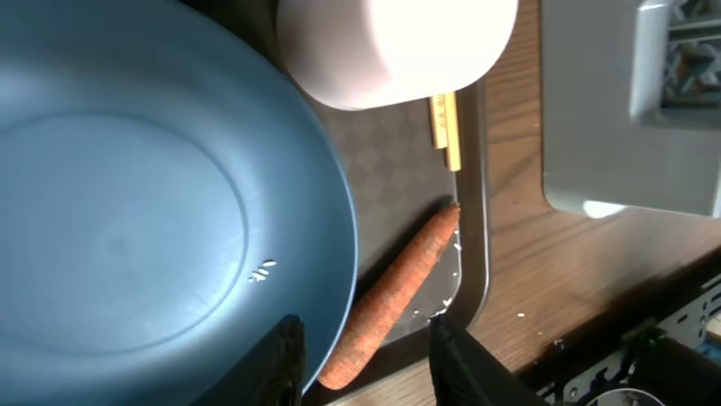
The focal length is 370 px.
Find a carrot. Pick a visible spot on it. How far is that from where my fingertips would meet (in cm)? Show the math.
Where the fingertips would meet: at (359, 333), depth ≈ 9.5 cm
Carrot: at (376, 311), depth ≈ 20.7 cm
Ahead = object depth - fingertip depth = 20.7 - 9.5 = 11.2 cm
Right of the fingertips ≈ 0.9 cm
Down from the fingertips ≈ 2.7 cm
Total distance = √(ahead² + right² + down²) = √(11.2² + 0.9² + 2.7²) = 11.6 cm
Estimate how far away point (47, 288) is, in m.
0.157
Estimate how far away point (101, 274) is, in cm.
16.4
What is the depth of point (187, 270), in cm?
17.8
